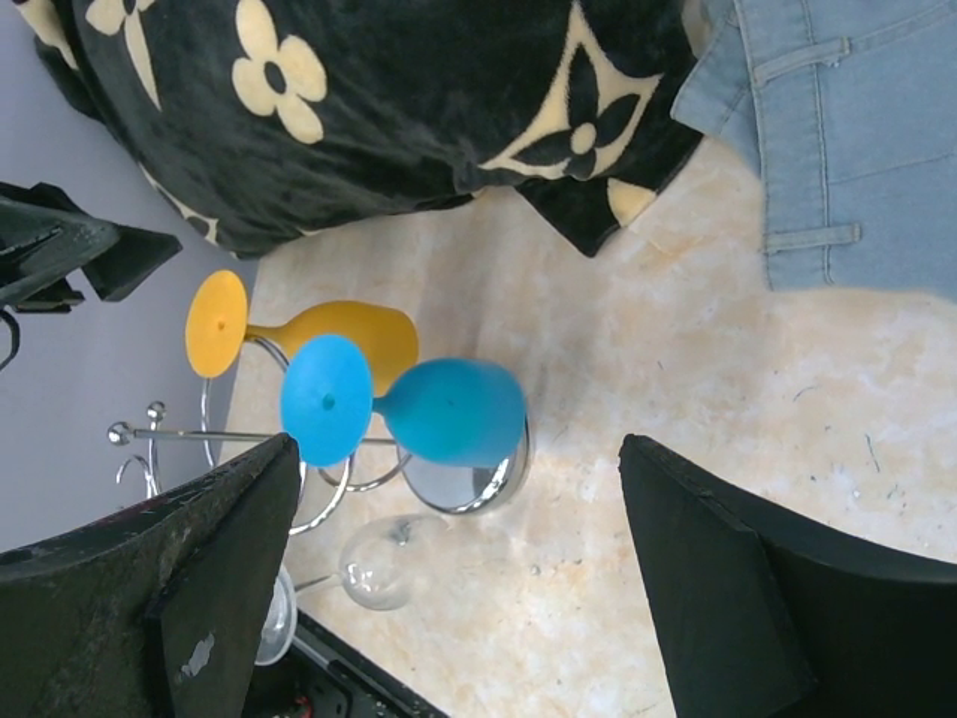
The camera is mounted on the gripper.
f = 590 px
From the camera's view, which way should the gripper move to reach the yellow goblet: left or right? left
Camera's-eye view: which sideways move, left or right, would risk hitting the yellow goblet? left
